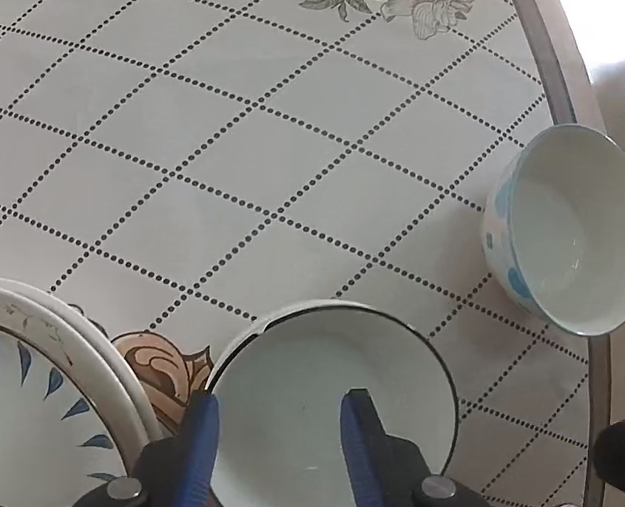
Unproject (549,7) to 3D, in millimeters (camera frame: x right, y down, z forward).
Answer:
(198, -205, 297)

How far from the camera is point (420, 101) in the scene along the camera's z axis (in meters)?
0.273

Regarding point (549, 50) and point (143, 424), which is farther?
point (549, 50)

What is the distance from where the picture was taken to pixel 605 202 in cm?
24.8

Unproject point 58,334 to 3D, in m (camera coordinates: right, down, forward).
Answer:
(-0.123, 0.038, 0.194)

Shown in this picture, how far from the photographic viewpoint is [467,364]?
0.880ft

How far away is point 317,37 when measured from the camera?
0.874 feet

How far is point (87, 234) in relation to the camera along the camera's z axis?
24.0cm

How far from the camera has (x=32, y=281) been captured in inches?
9.19

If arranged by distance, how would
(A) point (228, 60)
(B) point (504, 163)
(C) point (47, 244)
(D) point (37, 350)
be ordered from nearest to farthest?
(D) point (37, 350), (C) point (47, 244), (A) point (228, 60), (B) point (504, 163)

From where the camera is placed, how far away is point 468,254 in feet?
0.892

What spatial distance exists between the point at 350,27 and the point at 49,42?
0.200 metres

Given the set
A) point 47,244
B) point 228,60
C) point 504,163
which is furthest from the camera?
point 504,163

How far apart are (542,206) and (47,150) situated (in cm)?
32.3

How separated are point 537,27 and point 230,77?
0.240 metres

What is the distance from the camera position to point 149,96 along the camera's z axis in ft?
0.819

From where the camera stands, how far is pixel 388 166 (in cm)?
26.8

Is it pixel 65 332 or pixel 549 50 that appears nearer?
pixel 65 332

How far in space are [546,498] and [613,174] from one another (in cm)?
23.5

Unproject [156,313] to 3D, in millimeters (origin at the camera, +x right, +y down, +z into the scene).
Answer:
(-88, 34, 244)

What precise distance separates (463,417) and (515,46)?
26.5 centimetres

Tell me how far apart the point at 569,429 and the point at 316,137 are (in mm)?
272

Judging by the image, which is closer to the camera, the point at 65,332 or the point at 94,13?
the point at 65,332
